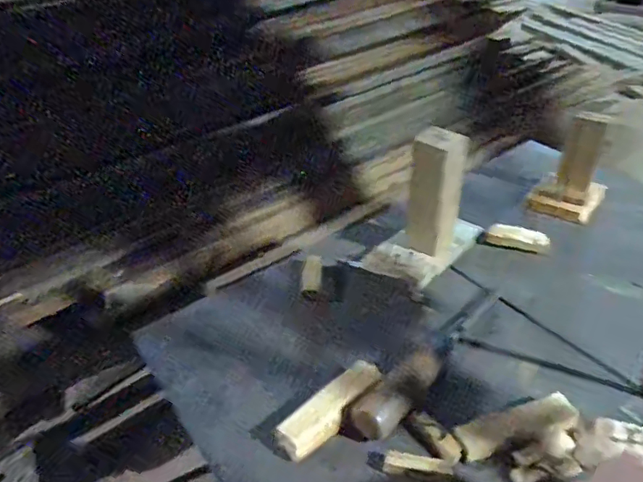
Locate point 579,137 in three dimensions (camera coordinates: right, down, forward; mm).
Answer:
(314, -126, 628)

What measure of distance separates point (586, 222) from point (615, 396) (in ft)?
0.822

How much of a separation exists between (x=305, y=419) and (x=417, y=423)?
88mm

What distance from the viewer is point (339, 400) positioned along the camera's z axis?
0.423m

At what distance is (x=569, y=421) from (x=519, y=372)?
2.33 inches

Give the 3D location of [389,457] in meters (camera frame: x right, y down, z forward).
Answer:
(0.052, 0.165, 0.393)

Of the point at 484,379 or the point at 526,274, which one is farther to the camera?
the point at 526,274

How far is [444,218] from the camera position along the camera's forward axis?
1.794ft

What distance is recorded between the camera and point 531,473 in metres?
0.379

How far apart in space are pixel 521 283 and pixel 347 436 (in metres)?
0.261

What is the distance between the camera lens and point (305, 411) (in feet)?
1.368

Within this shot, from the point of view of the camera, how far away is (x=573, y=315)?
52.2cm

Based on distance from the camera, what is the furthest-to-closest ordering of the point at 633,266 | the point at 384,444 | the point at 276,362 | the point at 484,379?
1. the point at 633,266
2. the point at 276,362
3. the point at 484,379
4. the point at 384,444

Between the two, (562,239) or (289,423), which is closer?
(289,423)

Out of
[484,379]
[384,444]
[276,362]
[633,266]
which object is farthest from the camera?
[633,266]

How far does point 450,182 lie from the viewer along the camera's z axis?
0.526 metres

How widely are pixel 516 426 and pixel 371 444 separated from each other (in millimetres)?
113

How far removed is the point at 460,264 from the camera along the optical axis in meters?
0.577

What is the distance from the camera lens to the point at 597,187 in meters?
0.667

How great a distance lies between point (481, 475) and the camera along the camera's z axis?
1.277 ft

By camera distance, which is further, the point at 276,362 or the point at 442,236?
the point at 442,236

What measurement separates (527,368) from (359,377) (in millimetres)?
149

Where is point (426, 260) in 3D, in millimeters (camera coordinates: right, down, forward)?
(112, 21, 555)
